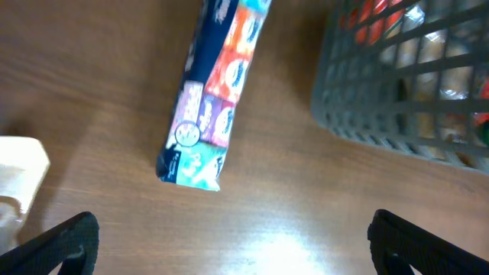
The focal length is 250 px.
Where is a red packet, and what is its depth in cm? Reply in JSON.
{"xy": [228, 75], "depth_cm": 27.5}
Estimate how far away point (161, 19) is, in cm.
29.8
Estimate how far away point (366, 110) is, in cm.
27.0
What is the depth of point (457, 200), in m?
0.58
